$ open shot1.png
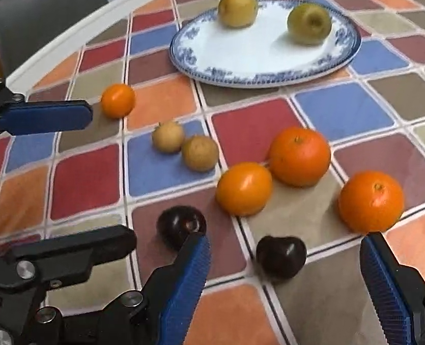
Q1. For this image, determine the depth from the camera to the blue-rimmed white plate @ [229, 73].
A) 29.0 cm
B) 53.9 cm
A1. A

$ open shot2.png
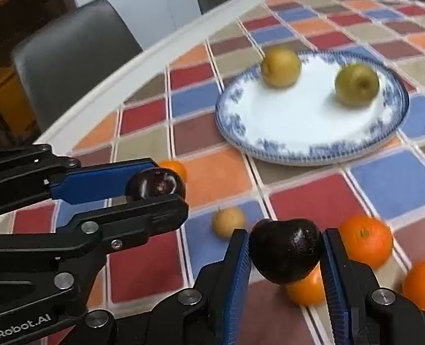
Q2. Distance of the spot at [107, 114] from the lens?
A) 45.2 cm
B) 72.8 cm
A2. A

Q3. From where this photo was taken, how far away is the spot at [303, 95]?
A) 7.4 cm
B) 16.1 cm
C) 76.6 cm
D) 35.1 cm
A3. D

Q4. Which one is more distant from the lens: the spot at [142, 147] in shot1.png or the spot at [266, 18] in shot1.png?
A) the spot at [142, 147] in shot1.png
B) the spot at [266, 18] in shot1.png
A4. B

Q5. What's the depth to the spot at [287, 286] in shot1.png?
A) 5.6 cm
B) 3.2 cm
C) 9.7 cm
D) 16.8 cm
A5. D

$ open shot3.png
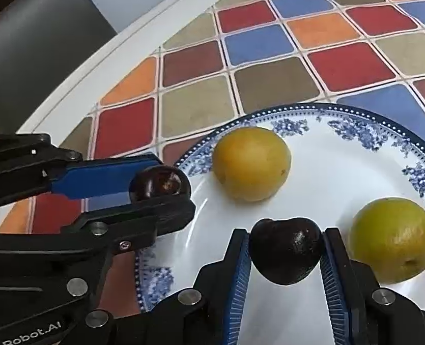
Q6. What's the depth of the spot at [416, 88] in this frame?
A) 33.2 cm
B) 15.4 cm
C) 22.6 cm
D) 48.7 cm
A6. C

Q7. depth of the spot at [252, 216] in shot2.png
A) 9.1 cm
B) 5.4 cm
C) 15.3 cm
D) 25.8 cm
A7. D

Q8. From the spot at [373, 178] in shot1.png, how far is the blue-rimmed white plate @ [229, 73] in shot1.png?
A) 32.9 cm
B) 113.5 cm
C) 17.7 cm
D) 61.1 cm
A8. C

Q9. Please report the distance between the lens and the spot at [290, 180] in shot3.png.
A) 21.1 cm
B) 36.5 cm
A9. A

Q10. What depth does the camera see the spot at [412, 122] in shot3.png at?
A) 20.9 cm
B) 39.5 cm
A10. A

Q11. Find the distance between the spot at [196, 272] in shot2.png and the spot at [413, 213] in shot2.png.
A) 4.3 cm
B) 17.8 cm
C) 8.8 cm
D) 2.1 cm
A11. B

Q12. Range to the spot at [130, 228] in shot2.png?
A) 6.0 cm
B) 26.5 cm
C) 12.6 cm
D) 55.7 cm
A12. C

